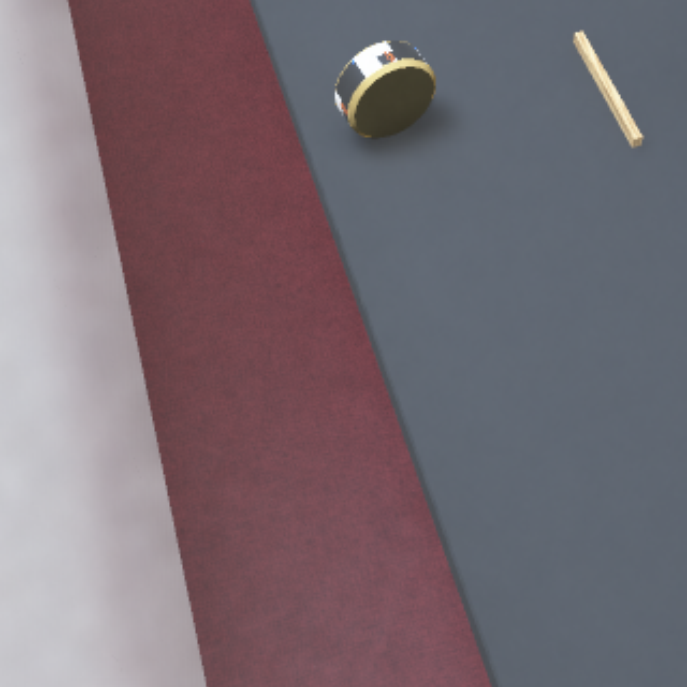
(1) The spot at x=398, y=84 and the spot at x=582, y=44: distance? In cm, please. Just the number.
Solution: 21.0
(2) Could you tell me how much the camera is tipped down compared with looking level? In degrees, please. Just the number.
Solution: 57
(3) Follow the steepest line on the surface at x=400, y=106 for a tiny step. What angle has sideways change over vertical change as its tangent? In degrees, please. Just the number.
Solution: 0
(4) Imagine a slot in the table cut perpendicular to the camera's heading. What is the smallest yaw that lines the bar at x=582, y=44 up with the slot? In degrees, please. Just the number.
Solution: 76
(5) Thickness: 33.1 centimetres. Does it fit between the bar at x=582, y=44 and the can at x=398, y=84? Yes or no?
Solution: no
